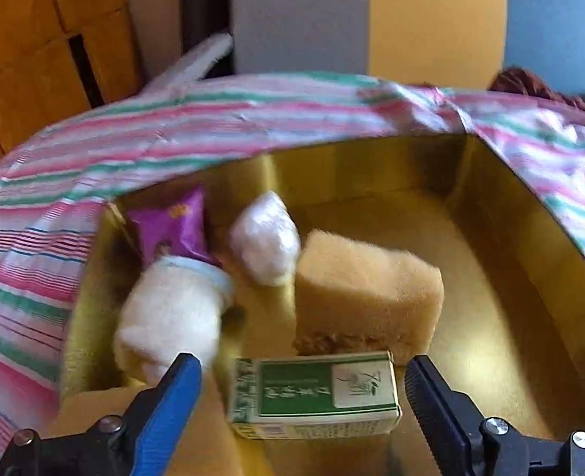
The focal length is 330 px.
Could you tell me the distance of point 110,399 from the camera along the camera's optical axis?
4.20 inches

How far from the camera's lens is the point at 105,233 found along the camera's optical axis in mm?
192

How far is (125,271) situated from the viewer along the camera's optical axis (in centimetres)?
20.5

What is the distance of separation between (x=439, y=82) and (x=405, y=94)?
566 millimetres

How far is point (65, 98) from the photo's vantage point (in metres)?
0.766

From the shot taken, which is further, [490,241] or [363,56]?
[363,56]

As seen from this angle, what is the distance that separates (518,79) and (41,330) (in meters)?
0.829

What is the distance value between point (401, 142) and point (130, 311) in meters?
0.203

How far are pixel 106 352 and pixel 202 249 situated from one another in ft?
0.304

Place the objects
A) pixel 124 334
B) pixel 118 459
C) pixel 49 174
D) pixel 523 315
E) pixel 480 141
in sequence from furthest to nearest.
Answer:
pixel 49 174 > pixel 480 141 > pixel 523 315 > pixel 124 334 > pixel 118 459

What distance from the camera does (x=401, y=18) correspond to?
2.247 ft

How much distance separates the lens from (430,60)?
2.418 ft

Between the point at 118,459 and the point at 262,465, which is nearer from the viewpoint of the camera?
the point at 118,459

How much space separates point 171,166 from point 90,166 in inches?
5.18

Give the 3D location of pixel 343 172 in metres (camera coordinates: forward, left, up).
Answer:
(0.231, -0.036, 0.047)

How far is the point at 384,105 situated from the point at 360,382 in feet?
1.041

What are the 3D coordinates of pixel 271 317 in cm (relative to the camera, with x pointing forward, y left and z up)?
(18.7, 1.2, -4.6)

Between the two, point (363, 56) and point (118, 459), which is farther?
point (363, 56)

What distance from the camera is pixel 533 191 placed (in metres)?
0.166

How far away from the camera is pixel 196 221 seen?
20.9cm

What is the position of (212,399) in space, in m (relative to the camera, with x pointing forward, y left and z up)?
(0.118, 0.033, -0.064)

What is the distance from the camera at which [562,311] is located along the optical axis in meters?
0.149

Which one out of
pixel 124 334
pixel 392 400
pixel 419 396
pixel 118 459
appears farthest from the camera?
pixel 124 334
